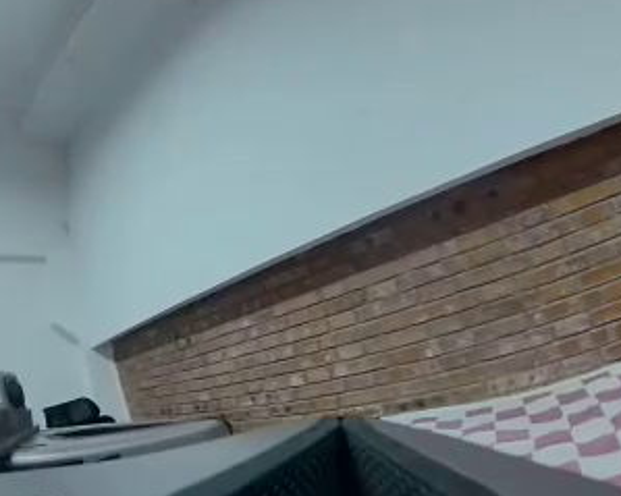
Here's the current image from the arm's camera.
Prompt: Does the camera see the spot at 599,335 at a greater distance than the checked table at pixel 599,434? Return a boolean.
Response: true

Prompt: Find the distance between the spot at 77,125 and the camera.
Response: 93.8 in

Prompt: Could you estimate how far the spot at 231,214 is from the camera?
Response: 49.6 in

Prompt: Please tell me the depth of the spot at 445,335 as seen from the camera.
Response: 36.2 in

